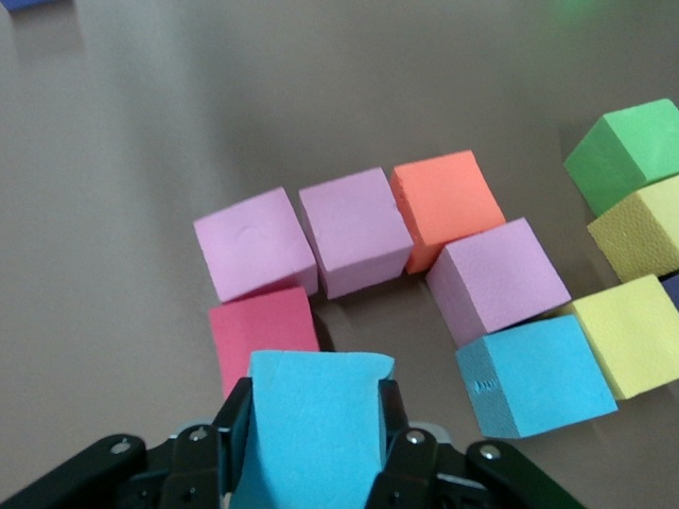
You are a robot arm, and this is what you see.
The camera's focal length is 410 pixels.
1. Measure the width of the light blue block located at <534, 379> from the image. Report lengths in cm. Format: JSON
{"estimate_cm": 8.0}
